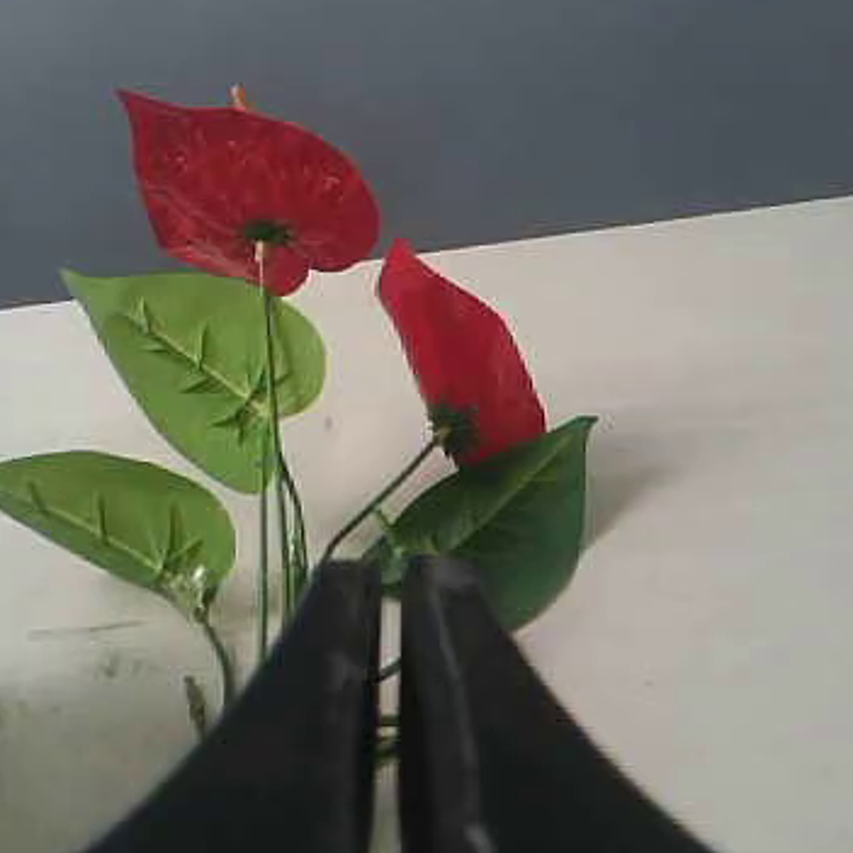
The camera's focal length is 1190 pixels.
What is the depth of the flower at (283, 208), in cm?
45.9
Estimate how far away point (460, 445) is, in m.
0.477
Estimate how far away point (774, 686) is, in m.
0.370
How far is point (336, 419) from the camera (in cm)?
55.0
